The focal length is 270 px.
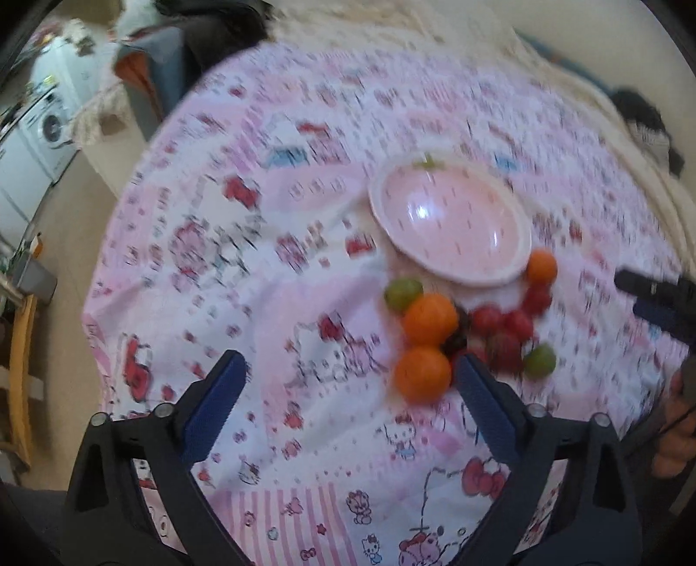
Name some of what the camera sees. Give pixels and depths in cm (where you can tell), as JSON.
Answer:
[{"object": "washing machine", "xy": [52, 126]}, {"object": "pink strawberry-patterned plate", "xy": [452, 227], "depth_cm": 28.4}]

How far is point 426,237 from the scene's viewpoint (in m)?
0.27

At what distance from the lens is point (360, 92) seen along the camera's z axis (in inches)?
15.80

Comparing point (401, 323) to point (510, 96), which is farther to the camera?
point (510, 96)

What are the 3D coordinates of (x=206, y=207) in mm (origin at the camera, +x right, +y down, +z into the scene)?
(-148, -75, 241)

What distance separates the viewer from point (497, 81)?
0.54m

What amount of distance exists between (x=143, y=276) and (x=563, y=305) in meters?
0.45

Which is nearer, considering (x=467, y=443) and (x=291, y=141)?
(x=467, y=443)

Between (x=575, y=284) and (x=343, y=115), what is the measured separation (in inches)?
15.53

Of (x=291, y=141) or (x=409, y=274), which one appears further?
(x=291, y=141)

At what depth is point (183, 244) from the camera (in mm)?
229

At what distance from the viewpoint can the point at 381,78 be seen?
43.6cm

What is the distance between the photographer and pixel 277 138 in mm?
313

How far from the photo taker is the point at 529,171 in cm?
32.2

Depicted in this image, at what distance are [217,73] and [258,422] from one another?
1.655 feet

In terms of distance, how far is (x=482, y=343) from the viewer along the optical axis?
21.3 centimetres

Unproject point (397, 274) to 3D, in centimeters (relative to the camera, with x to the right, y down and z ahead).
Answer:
(4.4, -0.4, 24.4)

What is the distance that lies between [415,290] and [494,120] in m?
0.42
